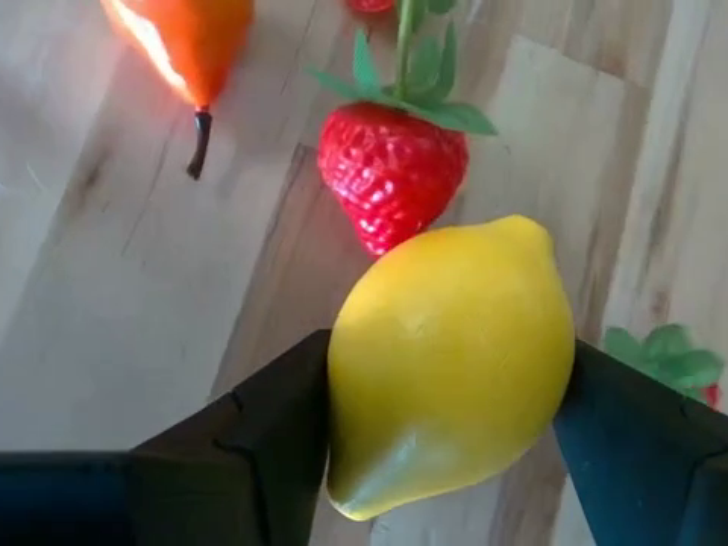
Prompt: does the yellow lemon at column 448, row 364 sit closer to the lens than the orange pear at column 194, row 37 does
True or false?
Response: true

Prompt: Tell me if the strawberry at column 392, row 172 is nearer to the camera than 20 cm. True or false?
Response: true

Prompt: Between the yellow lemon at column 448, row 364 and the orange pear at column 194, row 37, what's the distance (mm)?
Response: 81 mm

